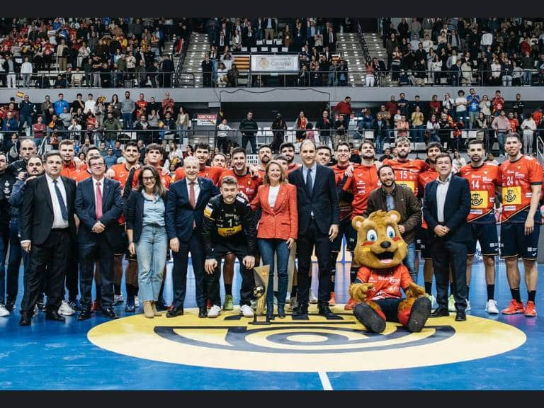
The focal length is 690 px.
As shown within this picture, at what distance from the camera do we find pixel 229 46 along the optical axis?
84.7 ft

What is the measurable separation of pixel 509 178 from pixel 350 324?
2652 mm

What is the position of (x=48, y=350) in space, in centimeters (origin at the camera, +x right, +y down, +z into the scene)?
(-203, 133, 631)

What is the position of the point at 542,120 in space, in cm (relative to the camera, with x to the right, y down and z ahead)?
(822, -255, 2112)

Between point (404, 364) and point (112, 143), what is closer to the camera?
point (404, 364)

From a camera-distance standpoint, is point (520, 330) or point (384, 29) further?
point (384, 29)

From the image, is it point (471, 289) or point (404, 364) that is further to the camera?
point (471, 289)

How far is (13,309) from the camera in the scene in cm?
859

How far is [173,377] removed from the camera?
5.33 meters

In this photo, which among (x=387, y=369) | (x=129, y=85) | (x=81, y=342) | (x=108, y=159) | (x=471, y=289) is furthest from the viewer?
(x=129, y=85)

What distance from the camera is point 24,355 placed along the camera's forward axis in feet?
20.0

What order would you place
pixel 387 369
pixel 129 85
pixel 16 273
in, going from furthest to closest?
pixel 129 85 → pixel 16 273 → pixel 387 369

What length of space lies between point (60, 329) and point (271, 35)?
2028 cm

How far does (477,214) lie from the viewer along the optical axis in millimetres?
8305

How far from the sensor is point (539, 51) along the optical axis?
82.3 ft

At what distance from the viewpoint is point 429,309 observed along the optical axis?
7.01 metres

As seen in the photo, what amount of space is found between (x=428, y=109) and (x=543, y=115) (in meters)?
3.50

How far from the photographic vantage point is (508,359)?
5.95 metres

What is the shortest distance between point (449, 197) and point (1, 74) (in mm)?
19931

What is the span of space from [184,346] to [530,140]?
52.1ft

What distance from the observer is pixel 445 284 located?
794cm

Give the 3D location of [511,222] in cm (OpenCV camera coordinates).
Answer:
(285, 22, 825)

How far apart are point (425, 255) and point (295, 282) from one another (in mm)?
1703
